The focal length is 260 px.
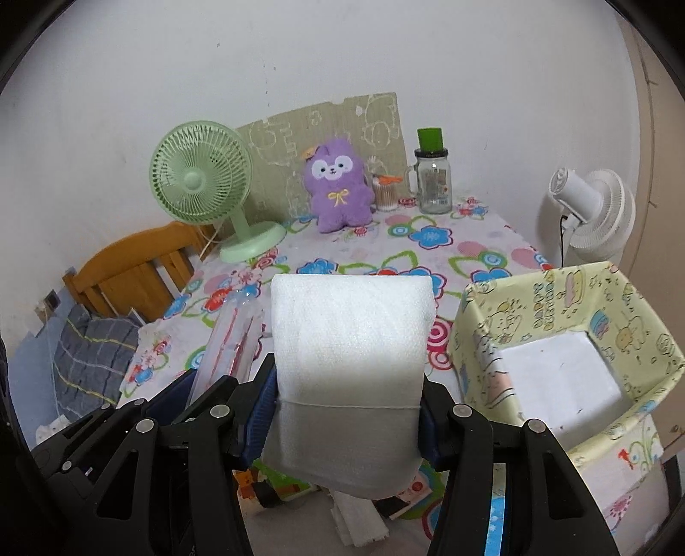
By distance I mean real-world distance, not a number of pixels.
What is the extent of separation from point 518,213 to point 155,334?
0.990 meters

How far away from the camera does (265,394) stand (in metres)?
0.088

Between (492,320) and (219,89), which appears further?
(219,89)

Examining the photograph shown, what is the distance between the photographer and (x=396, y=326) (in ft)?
0.312

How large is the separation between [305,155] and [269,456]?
2.012 ft

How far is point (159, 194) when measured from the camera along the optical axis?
41.8cm

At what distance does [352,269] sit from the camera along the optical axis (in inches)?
16.89

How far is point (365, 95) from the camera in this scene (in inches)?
19.39

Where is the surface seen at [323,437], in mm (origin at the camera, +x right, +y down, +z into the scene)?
(-6, 54, 88)

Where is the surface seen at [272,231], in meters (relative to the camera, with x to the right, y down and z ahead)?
(-0.160, -0.145, 0.597)

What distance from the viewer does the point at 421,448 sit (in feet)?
0.266

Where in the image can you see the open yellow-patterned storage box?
(484, 308)

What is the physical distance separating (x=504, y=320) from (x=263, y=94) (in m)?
0.666

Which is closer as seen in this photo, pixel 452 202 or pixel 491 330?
pixel 491 330

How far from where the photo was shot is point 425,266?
0.394 meters

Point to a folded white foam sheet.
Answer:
(351,338)

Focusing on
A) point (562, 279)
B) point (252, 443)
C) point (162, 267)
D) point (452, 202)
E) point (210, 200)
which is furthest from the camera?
point (162, 267)

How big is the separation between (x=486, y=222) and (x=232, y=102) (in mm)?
654

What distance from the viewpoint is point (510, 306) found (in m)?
0.198
